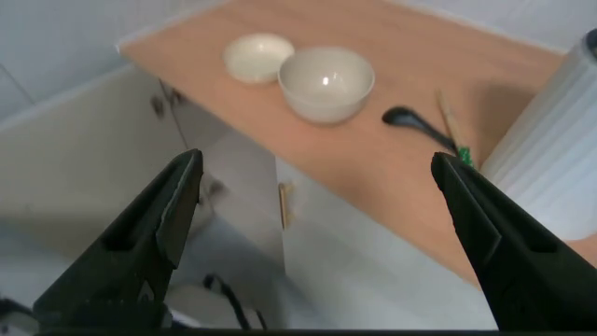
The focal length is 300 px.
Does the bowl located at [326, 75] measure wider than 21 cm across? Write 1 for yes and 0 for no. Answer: 0
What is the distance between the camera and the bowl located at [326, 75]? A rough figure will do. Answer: 52 cm.
